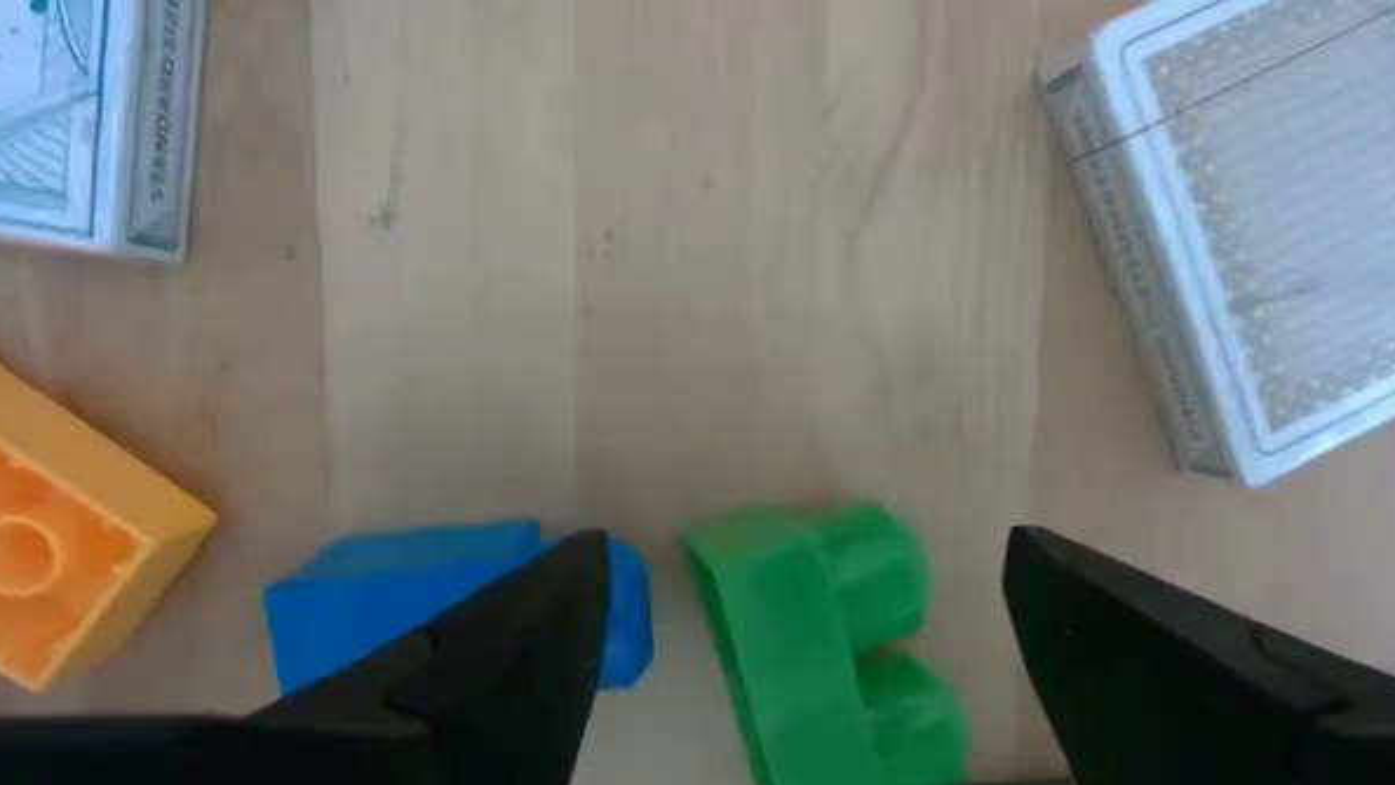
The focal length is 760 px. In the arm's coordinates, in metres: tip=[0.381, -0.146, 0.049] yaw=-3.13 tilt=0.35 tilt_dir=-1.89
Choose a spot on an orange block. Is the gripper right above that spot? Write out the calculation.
Orange block: pixel (62, 553)
Going straight down, the gripper lands at: (784, 538)
Offset right in the picture: about -0.115 m
Offset up in the picture: about -0.003 m
Picture right, in the arm's axes = (cos(yaw), sin(yaw)) = (cos(-3.13), sin(-3.13)) = (-1.000, -0.012)
Picture up, in the arm's axes = (-sin(yaw), cos(yaw)) = (0.012, -1.000)
Move = offset right * picture right + offset up * picture up = -0.115 * (-1.000, -0.012) + (-0.003) * (0.012, -1.000) = (0.115, 0.004) m
Target = tip + move = (0.381, -0.146) + (0.115, 0.004) = (0.496, -0.142) m
Distance to move = sqrt(0.115^2 + 0.004^2) = 0.115 m
Lined up (within 0.02 m)? 0.115 >= 0.02, so no
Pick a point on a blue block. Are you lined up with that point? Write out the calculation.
Blue block: pixel (412, 598)
Going straight down, the gripper lands at: (784, 538)
Offset right in the picture: about -0.059 m
Offset up in the picture: about -0.008 m
Picture right, in the arm's axes = (cos(yaw), sin(yaw)) = (cos(-3.13), sin(-3.13)) = (-1.000, -0.012)
Picture up, in the arm's axes = (-sin(yaw), cos(yaw)) = (0.012, -1.000)
Move = offset right * picture right + offset up * picture up = -0.059 * (-1.000, -0.012) + (-0.008) * (0.012, -1.000) = (0.059, 0.009) m
Target = tip + move = (0.381, -0.146) + (0.059, 0.009) = (0.440, -0.137) m
Distance to move = sqrt(0.059^2 + 0.009^2) = 0.060 m
Lined up (within 0.02 m)? 0.060 >= 0.02, so no
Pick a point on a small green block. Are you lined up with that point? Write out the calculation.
Small green block: pixel (827, 659)
Going straight down, the gripper lands at: (784, 538)
Offset right in the picture: about 0.008 m
Offset up in the picture: about -0.021 m
Picture right, in the arm's axes = (cos(yaw), sin(yaw)) = (cos(-3.13), sin(-3.13)) = (-1.000, -0.012)
Picture up, in the arm's axes = (-sin(yaw), cos(yaw)) = (0.012, -1.000)
Move = offset right * picture right + offset up * picture up = 0.008 * (-1.000, -0.012) + (-0.021) * (0.012, -1.000) = (-0.008, 0.021) m
Target = tip + move = (0.381, -0.146) + (-0.008, 0.021) = (0.373, -0.125) m
Distance to move = sqrt((-0.008)^2 + 0.021^2) = 0.022 m
Lined up (within 0.02 m)? 0.022 >= 0.02, so no
